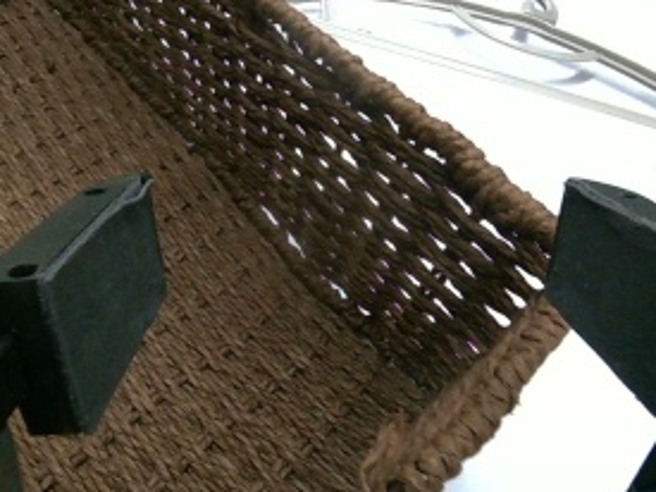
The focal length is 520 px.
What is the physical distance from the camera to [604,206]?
0.087 m

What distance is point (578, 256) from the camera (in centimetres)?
9.4

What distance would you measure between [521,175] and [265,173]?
17.8 centimetres

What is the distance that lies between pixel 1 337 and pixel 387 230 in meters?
0.141

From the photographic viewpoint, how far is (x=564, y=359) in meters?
0.257

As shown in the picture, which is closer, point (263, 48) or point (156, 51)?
point (263, 48)

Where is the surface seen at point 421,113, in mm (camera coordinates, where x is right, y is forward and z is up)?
(28, 160, 41)

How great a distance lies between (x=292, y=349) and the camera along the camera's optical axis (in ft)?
0.759

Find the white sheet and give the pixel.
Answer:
(585, 173)

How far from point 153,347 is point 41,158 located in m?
0.124

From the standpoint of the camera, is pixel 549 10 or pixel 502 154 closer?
pixel 502 154

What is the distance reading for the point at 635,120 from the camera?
390 mm

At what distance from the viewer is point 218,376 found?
0.218m

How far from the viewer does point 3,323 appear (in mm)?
68

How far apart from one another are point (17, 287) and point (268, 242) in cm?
19.5

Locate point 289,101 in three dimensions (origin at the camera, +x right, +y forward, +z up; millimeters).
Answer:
(-15, 199, 55)

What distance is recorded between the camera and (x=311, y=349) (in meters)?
0.233

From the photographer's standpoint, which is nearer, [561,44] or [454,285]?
[454,285]
